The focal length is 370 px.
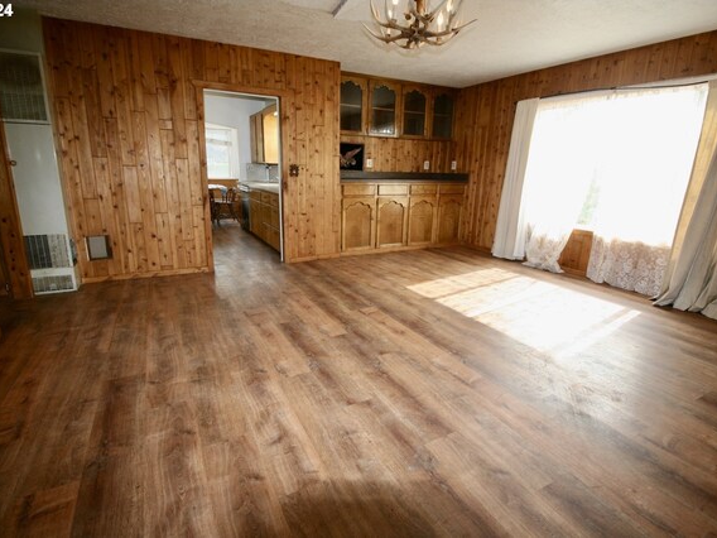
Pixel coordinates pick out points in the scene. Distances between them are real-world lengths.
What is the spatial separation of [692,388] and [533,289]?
78.1 inches

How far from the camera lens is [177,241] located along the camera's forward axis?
455cm

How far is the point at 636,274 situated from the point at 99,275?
20.0 ft

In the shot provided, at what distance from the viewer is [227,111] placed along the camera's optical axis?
8.69 meters

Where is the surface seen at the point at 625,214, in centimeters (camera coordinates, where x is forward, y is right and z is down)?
(427, 307, -63)

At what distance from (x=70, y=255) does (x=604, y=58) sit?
6.33 metres

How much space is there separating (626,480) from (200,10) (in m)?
4.55

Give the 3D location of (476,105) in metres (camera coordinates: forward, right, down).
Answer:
(6.12, 1.94, -2.69)

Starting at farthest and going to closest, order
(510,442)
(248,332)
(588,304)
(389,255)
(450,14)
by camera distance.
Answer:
(389,255)
(588,304)
(248,332)
(450,14)
(510,442)

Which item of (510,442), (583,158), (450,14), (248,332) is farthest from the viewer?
(583,158)

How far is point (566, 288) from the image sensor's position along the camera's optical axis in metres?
4.34

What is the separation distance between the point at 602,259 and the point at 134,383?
495 cm

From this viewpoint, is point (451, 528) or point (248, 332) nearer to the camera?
point (451, 528)

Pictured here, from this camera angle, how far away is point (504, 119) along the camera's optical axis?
5.66 metres

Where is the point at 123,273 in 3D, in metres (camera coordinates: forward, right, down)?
(4.34, -2.73, 0.05)

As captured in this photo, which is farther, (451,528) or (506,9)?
(506,9)

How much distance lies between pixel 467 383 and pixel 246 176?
813cm

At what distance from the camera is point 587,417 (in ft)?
6.72

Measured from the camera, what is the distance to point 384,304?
3669 mm

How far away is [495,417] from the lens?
6.66ft

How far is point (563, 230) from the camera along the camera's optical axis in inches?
194

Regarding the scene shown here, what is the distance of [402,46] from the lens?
257cm

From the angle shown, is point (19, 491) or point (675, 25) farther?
point (675, 25)
